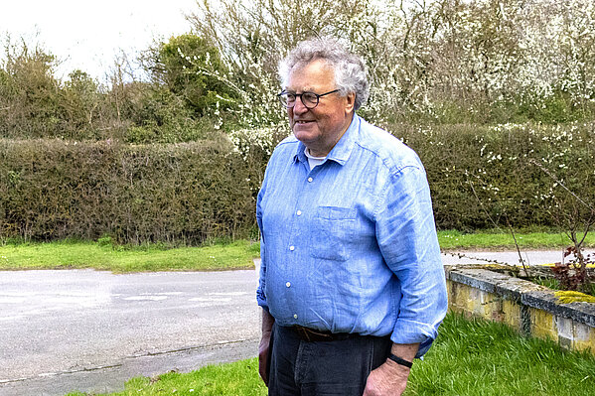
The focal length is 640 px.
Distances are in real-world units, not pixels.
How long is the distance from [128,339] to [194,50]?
15.1 meters

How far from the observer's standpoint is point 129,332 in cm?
741

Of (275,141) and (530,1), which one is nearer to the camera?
(275,141)

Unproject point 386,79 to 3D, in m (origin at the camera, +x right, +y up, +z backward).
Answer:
(2.41, 3.18, -17.23)

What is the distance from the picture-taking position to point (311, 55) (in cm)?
251

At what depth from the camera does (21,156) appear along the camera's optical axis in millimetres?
14106

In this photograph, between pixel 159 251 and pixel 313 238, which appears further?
pixel 159 251

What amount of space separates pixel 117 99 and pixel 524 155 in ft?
44.2

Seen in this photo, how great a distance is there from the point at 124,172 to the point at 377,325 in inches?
483

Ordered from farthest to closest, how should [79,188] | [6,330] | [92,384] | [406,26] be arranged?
1. [406,26]
2. [79,188]
3. [6,330]
4. [92,384]

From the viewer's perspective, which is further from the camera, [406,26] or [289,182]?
[406,26]

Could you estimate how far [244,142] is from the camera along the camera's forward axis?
46.6 ft

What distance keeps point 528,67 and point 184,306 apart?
46.9 ft

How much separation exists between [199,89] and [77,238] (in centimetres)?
828

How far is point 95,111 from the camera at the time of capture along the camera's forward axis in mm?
21362

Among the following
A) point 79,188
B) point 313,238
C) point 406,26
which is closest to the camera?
point 313,238

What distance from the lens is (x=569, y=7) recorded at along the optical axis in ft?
66.3

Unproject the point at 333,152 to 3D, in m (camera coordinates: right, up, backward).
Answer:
(0.14, 0.18, -2.49)

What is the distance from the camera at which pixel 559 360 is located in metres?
4.12

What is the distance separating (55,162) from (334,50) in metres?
12.8

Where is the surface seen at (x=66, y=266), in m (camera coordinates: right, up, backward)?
(-4.36, -1.29, -12.06)

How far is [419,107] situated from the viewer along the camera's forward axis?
677 inches

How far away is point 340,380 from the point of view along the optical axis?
7.93ft
